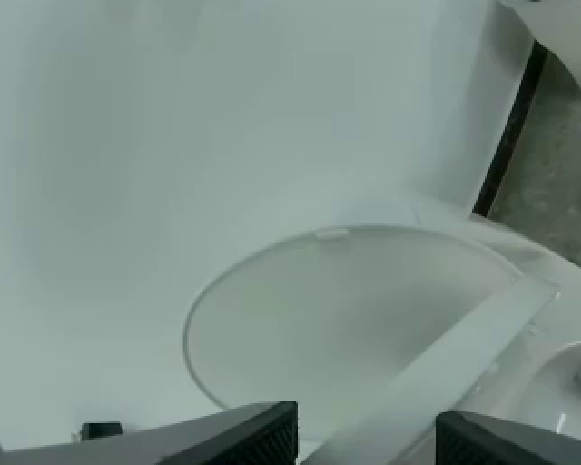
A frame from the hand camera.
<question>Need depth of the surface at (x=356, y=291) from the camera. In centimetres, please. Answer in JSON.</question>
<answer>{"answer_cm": 26.8}</answer>
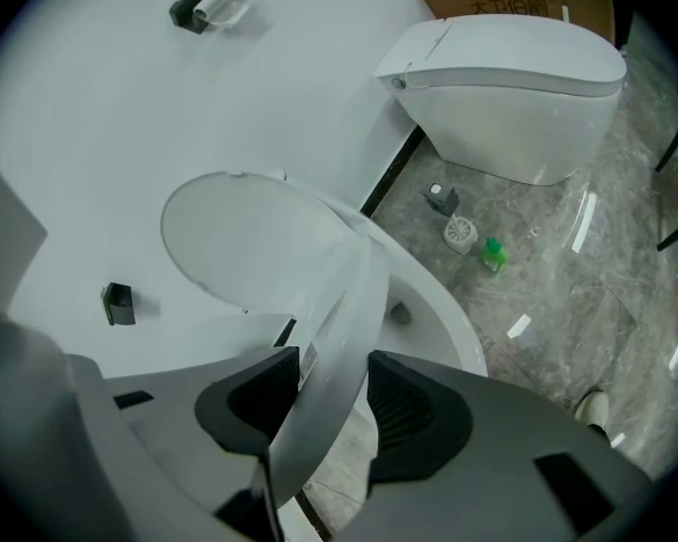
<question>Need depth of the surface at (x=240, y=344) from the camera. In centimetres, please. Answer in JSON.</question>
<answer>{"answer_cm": 107.1}</answer>
